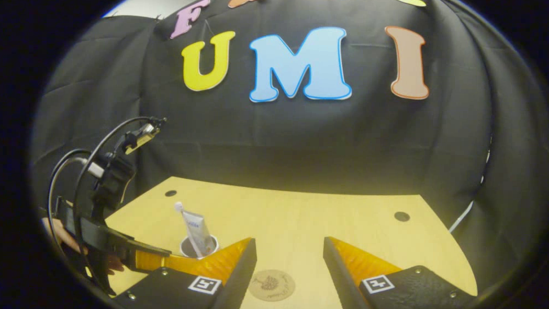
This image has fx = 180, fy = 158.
1. Tell me by how much the bench seen at (325, 220) is farther from the camera than the coaster seen at (272, 285). I need it in centimetres. Round it. Return JSON.
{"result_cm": 21}
2. How far from the camera would you say the cup seen at (186, 248) is (centimetres)? Round it. Return JSON.
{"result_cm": 25}
3. pixel (405, 191) or pixel (216, 183) nearer to camera
Return JSON.
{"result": "pixel (405, 191)"}
4. Estimate the camera's range to pixel (391, 224). I need it in centimetres. Round it. Return JSON.
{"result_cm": 38}
5. When you look at this photo, can you tell me which of the two, pixel (220, 166) or pixel (257, 282), is positioned farther away from the camera that took it? Return JSON.
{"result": "pixel (220, 166)"}
